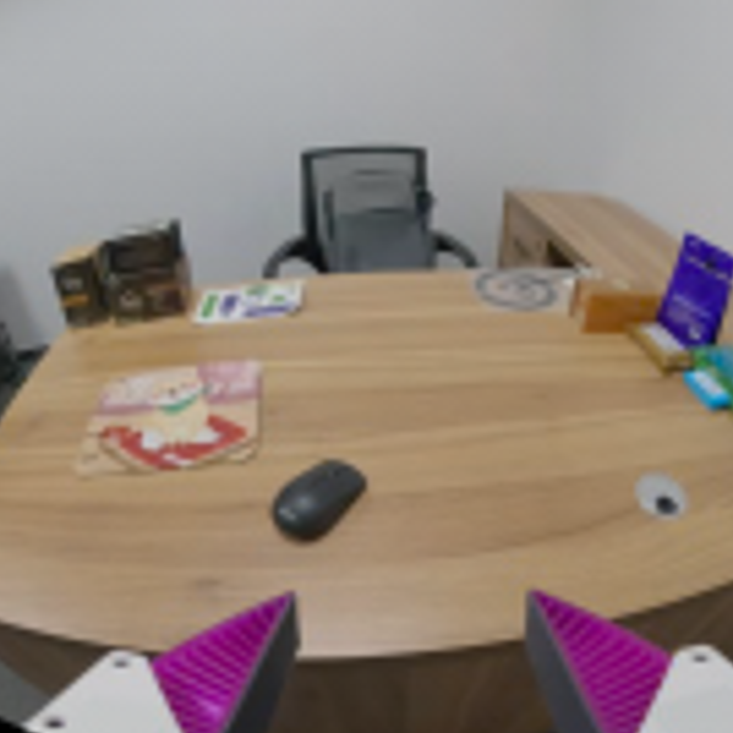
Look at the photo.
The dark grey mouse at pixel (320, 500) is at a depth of 45.1 centimetres.
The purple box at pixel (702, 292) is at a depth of 67.5 centimetres.
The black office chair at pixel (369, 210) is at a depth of 145.9 centimetres.
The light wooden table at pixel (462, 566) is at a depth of 41.4 centimetres.
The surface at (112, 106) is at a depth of 161.8 centimetres.
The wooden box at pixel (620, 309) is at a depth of 73.7 centimetres.
